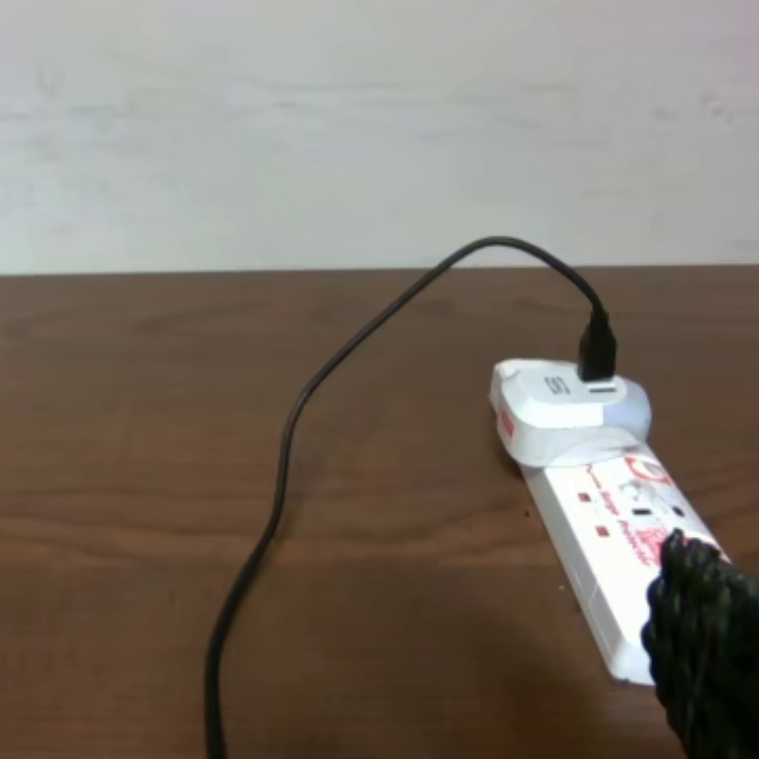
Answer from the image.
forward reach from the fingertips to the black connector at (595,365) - 23.9 cm.
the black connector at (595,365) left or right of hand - Right.
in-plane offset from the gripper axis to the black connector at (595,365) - 14.6 cm right, 6.4 cm down.
